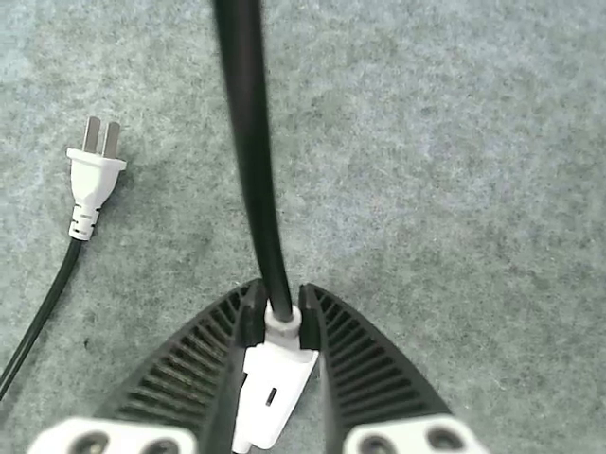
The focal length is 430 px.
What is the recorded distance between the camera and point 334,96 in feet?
0.707

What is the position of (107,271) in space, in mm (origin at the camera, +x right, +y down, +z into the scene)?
(-92, 24, 208)

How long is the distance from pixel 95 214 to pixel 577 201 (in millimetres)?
217

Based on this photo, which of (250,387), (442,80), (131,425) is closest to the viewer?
(131,425)

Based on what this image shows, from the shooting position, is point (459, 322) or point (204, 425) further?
point (459, 322)

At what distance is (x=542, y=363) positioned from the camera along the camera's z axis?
16.7cm

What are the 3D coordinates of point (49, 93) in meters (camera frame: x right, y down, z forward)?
(-0.140, -0.073, 0.243)

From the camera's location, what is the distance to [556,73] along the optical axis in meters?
0.198

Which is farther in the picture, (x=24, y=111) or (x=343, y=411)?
(x=24, y=111)

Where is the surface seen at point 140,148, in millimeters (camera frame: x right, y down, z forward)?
(-82, -39, 224)

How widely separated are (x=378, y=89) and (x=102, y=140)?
0.472ft

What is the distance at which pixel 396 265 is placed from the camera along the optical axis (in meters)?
0.190

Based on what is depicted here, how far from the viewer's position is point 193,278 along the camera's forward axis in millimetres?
201

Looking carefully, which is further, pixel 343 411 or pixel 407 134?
pixel 407 134

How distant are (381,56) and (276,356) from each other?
0.504 ft

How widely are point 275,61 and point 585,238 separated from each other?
0.166 metres

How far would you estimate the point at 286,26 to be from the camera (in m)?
0.232

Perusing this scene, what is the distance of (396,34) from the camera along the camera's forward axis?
0.720ft

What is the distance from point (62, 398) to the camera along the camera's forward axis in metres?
0.195

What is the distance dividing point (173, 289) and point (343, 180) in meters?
0.095

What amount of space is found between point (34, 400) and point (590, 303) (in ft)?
0.793

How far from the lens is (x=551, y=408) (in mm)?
164

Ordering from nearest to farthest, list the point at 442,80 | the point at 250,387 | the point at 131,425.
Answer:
the point at 131,425 < the point at 250,387 < the point at 442,80
